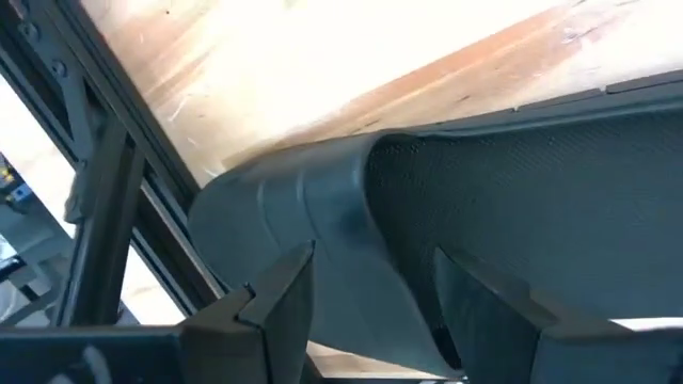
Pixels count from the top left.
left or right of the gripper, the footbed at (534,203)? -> Right.
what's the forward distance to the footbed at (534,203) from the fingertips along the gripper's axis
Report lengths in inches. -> The footbed at (534,203) is 1 inch ahead.
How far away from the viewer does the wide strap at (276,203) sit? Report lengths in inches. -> 5 inches.
